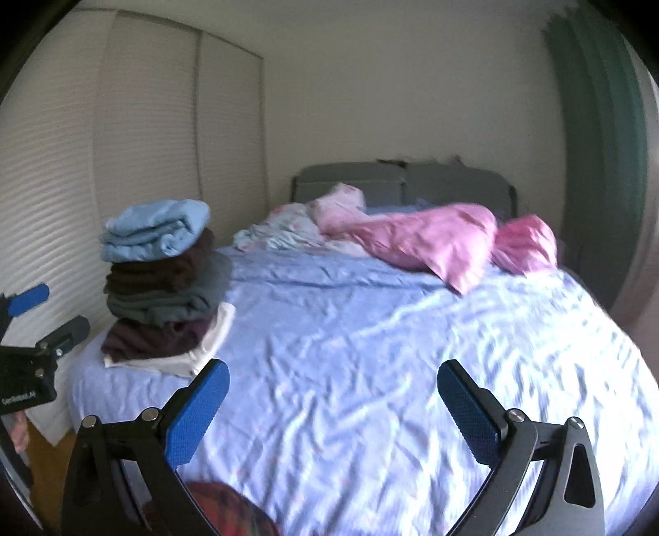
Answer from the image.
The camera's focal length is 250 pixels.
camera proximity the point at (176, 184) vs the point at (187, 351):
The point at (187, 351)
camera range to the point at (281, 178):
233 cm
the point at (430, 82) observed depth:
157 cm
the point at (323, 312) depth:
62 cm
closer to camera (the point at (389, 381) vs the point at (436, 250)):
The point at (389, 381)
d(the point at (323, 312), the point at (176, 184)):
150 cm
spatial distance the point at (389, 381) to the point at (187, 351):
40 cm
